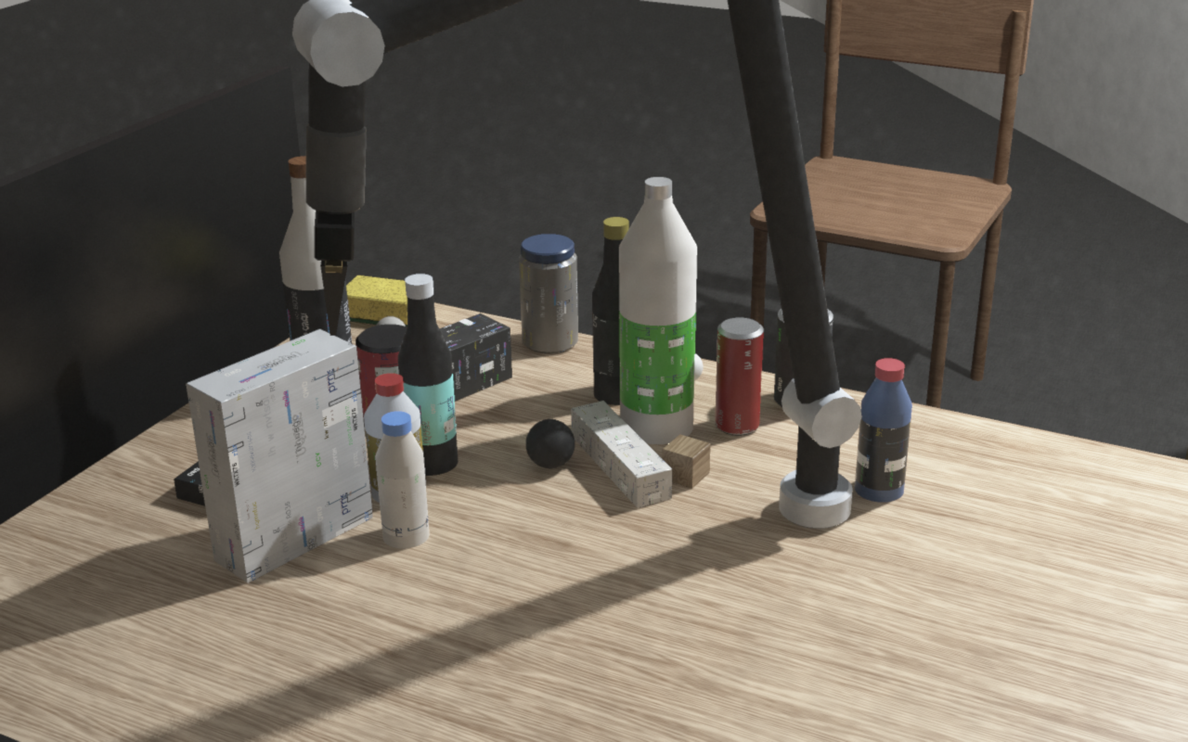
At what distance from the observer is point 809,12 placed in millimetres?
6198

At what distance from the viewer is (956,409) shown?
318.0 centimetres

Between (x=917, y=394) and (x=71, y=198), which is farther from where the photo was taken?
(x=917, y=394)

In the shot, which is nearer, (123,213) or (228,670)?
(228,670)

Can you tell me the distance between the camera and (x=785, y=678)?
136.4 centimetres

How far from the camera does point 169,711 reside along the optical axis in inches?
52.56

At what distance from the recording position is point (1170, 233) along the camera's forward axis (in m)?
4.042

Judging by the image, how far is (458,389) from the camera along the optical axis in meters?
1.843

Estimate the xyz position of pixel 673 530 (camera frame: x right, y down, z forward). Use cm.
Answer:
(8.5, 17.0, 158.5)

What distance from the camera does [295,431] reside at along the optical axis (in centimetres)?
149.3

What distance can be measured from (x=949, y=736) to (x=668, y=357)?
1.872ft

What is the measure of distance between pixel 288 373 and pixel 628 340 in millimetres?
418

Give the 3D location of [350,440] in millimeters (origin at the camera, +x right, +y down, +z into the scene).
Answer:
(-255, 72, 1553)

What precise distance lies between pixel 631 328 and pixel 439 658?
47.4 centimetres

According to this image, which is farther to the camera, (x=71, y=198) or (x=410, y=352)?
(x=71, y=198)

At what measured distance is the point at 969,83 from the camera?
5082 mm

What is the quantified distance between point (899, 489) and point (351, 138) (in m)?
0.753
